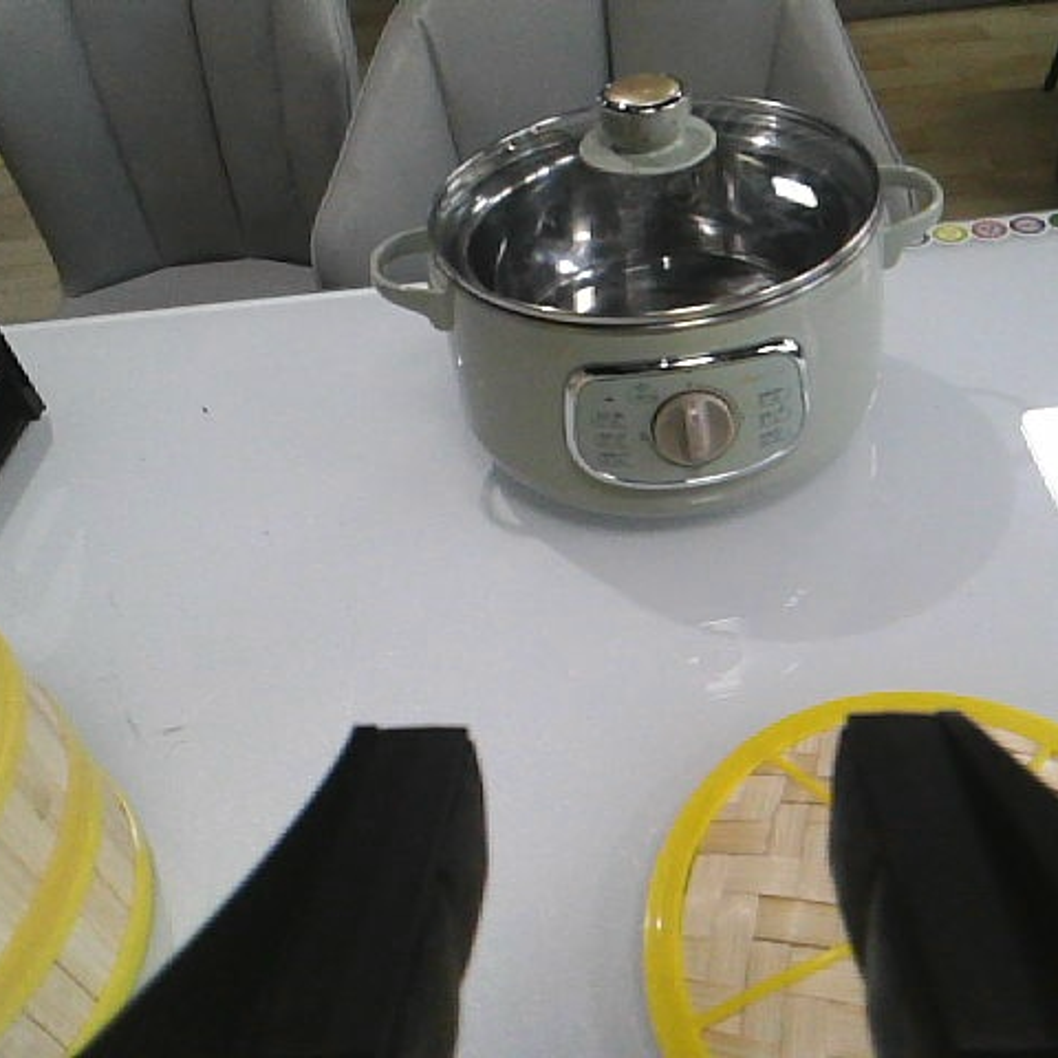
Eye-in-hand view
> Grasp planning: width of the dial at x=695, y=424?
4.1 cm
